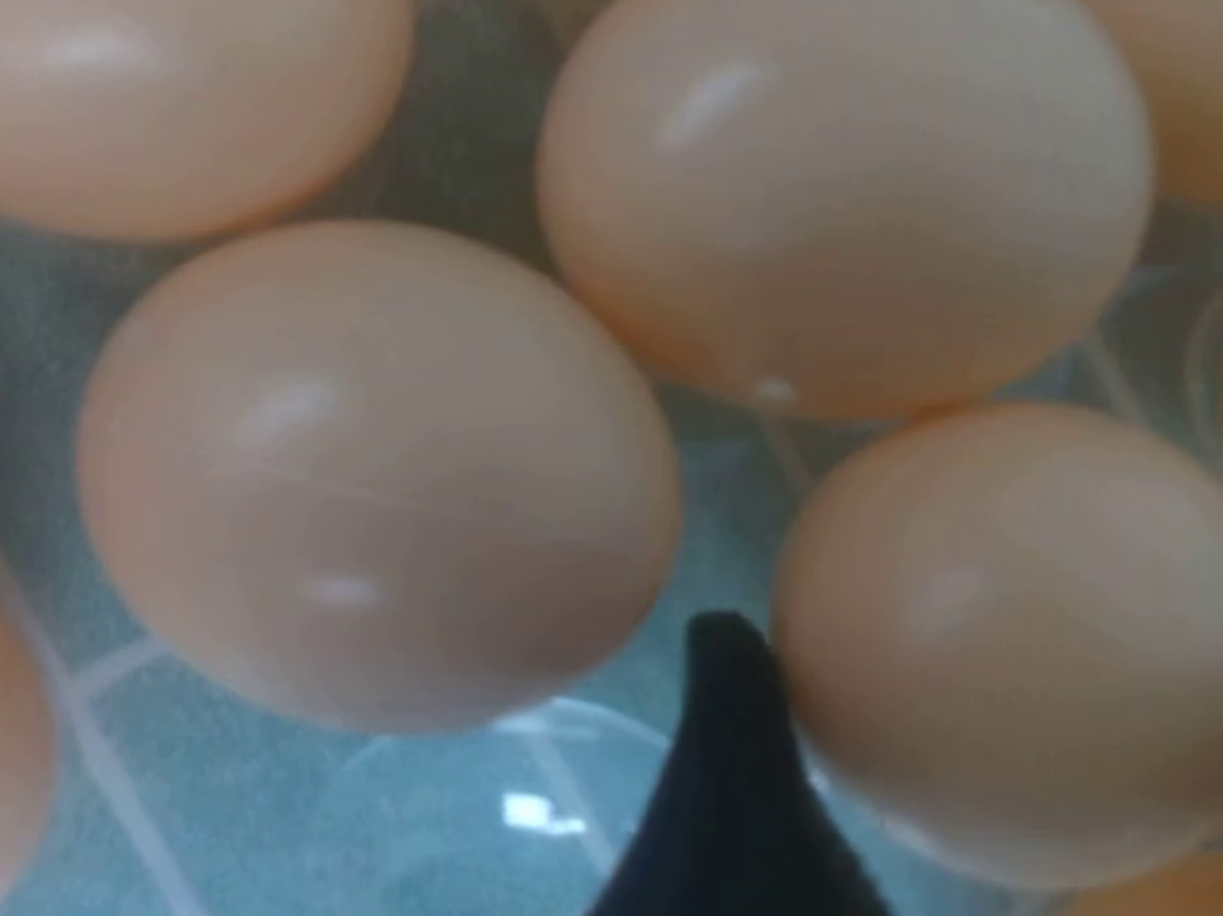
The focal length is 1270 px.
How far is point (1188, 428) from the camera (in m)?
0.152
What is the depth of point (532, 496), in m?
0.101
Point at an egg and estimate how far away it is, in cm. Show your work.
Pixel: (845, 170)
Endpoints: (540, 178), (1152, 178)
Apparent size = 1152 − 540 = 612 px
True size ≈ 5.2 cm
Distance from the camera = focal length × true size ÷ apparent size = 1270 × 5.2 ÷ 612 = 10.8 cm
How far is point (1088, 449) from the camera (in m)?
0.107
